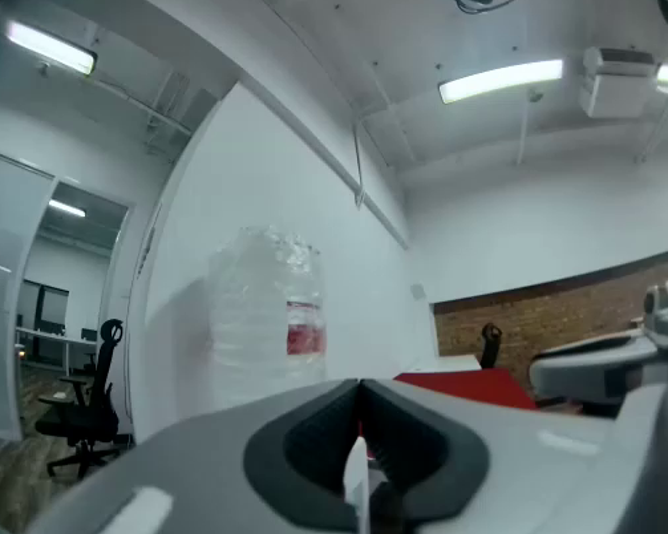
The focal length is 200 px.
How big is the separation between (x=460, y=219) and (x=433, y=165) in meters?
0.677

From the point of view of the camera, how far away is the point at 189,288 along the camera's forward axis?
43.1 centimetres

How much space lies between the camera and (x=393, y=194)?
77.00 inches

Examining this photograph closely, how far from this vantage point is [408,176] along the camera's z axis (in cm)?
213.2

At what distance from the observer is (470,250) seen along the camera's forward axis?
1.834 m

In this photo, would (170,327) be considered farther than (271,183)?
No

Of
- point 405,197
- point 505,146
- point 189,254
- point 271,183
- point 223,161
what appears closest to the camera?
point 189,254

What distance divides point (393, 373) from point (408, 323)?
0.580 meters

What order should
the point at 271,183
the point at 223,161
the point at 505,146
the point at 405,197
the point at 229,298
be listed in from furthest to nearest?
1. the point at 405,197
2. the point at 505,146
3. the point at 271,183
4. the point at 223,161
5. the point at 229,298

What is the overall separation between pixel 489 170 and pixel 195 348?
2869mm

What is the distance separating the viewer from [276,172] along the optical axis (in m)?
0.756

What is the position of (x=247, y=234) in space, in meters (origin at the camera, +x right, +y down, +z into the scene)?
(-0.163, -0.062, 0.365)

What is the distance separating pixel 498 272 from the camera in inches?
64.51

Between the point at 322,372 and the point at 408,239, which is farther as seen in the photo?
the point at 408,239

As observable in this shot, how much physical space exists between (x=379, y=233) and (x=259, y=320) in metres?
1.364

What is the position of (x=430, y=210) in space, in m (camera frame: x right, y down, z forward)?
(1.125, -0.677, 2.158)

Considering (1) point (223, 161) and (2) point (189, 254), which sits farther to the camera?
(1) point (223, 161)

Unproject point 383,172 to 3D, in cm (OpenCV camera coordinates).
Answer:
(46.4, -92.9, 181.9)

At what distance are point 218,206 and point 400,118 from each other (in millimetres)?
1747

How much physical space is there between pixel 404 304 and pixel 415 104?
5.758ft

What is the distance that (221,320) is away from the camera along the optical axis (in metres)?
0.327

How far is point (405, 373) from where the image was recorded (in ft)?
4.218

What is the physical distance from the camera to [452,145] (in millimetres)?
1678
